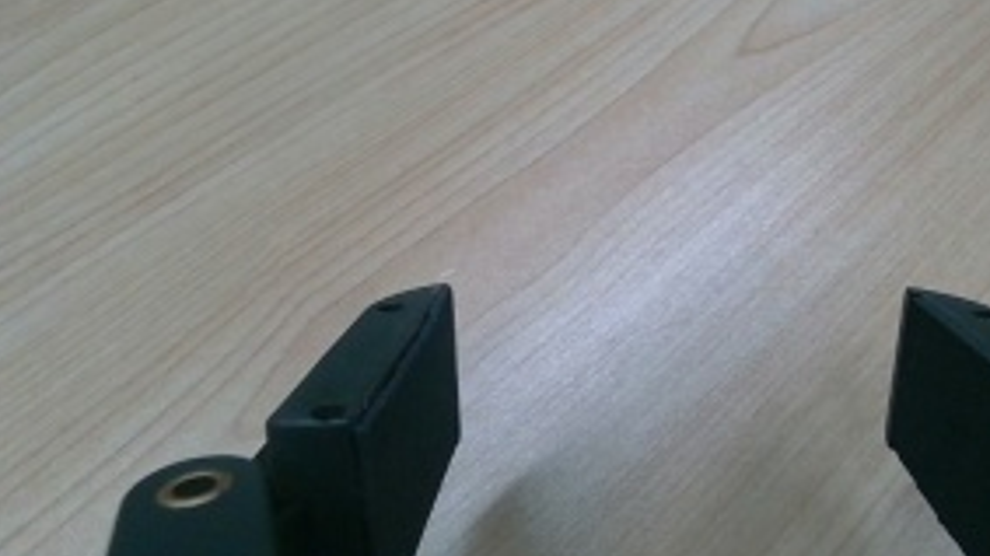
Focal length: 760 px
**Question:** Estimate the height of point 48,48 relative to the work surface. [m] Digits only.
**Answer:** 0.00

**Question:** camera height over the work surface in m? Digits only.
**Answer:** 0.11

